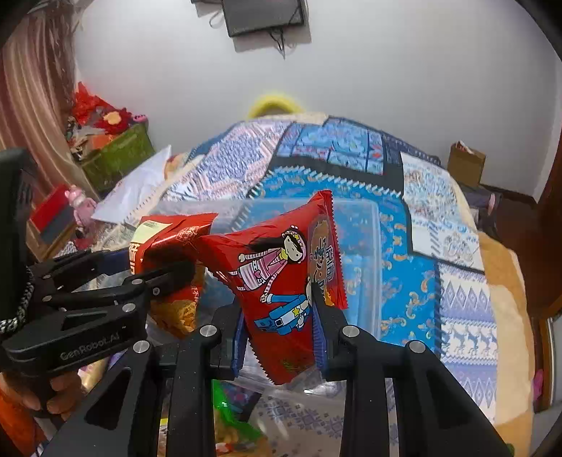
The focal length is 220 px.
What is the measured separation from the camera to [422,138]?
1019mm

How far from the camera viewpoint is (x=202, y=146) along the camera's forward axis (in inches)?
23.61

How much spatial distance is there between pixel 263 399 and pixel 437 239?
25.0cm

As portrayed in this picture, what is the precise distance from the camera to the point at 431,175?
0.32 m

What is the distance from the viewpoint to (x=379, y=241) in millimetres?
150

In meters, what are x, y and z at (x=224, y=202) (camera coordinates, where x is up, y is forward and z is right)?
(0.040, 0.338, -0.088)

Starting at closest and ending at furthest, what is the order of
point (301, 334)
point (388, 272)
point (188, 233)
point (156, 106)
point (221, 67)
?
1. point (301, 334)
2. point (188, 233)
3. point (388, 272)
4. point (221, 67)
5. point (156, 106)

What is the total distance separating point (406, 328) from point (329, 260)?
0.11m

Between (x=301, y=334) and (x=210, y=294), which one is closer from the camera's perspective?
(x=301, y=334)

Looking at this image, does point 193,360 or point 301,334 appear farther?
point 301,334

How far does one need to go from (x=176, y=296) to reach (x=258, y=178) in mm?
264

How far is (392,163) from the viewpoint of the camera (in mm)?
341

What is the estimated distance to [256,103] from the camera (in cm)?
112.6

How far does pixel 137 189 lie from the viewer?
72.4 centimetres

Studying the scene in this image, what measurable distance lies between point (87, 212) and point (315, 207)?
1.06 metres

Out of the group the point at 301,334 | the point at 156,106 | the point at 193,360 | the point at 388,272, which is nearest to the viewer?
the point at 193,360

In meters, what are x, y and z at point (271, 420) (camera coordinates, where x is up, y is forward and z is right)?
(-0.147, 0.124, -0.006)

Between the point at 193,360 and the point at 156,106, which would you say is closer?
the point at 193,360

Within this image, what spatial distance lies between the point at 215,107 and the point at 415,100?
1150 millimetres

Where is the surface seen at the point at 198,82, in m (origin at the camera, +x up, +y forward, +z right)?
(0.878, 1.063, -0.486)

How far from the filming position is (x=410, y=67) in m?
0.76

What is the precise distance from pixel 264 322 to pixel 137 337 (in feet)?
0.20

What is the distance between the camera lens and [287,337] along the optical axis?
0.10 meters
